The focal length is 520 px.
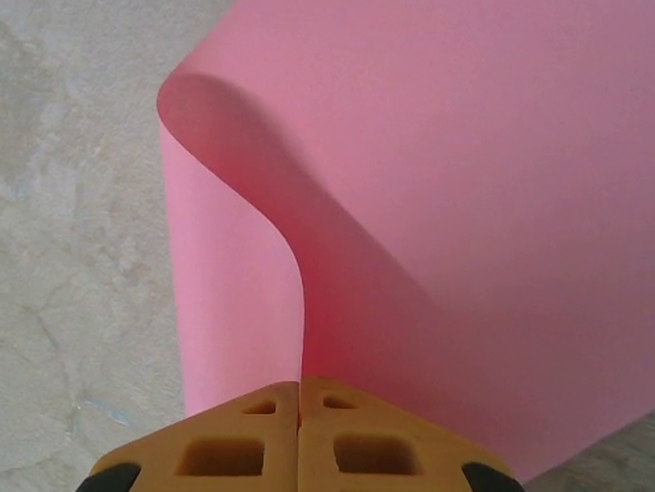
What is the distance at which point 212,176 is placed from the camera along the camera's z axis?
3.93 inches

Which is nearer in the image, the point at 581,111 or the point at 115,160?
the point at 581,111

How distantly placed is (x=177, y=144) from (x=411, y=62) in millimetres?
52

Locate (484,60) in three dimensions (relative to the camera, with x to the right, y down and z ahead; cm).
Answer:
(2.3, -2.7, 7.5)

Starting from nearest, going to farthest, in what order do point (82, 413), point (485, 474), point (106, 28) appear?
point (485, 474) < point (106, 28) < point (82, 413)

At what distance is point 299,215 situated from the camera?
9.2 centimetres

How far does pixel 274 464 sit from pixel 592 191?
0.055m

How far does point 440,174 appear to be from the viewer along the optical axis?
8.0cm

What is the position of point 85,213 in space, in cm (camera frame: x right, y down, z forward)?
(-6.3, -0.9, 13.1)

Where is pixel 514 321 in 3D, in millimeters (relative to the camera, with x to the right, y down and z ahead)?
(28, 11, 80)

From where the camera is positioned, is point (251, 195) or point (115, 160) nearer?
point (251, 195)

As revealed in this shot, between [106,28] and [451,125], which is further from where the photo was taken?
[106,28]

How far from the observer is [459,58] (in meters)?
0.077

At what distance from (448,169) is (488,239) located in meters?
0.012

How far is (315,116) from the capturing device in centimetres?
8.7

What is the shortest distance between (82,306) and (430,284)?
0.099m

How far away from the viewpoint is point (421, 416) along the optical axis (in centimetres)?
9.0

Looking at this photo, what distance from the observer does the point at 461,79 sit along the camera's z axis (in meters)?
0.077

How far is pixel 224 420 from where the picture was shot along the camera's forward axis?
0.250 feet

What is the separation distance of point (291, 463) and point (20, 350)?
0.127 metres

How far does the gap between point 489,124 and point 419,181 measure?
0.013 m

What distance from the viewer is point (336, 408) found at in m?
0.083

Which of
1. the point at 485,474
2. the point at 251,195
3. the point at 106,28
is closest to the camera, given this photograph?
the point at 485,474
